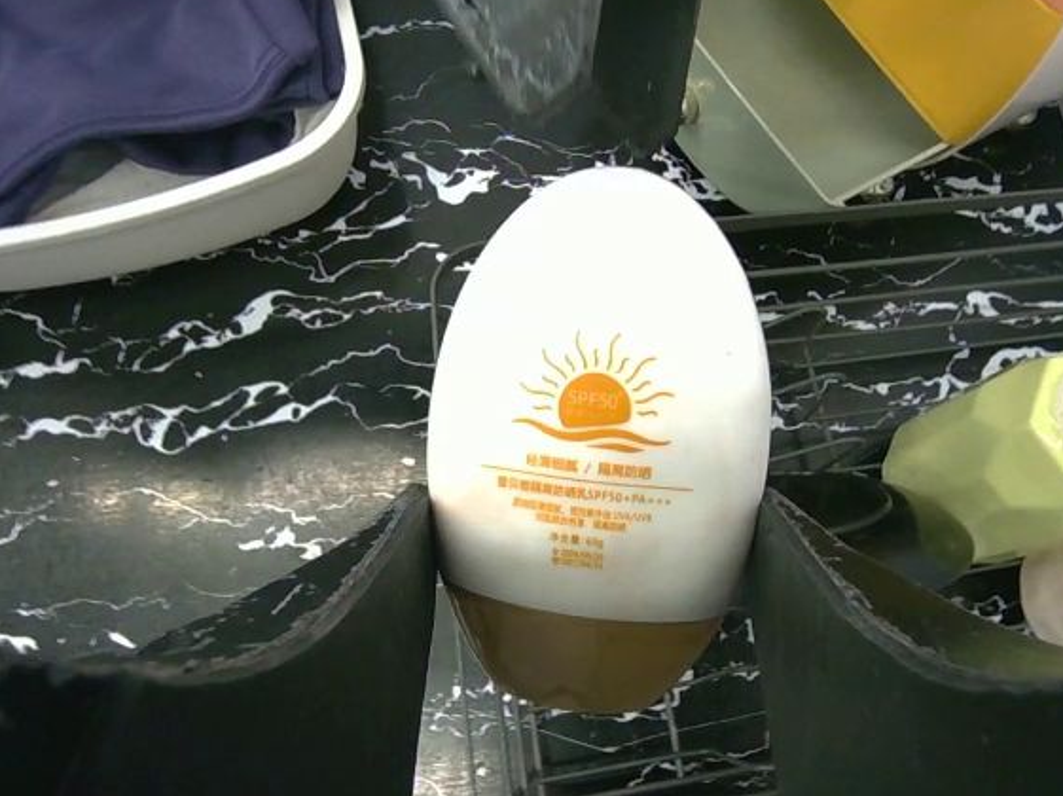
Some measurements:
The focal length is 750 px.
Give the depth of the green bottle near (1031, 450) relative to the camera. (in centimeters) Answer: 28.4 cm
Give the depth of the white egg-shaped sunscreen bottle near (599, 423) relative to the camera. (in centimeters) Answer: 12.0 cm
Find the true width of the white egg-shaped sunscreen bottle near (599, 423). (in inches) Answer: 2.3 in
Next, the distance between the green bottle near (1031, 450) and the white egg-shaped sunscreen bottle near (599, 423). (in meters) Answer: 0.233 m
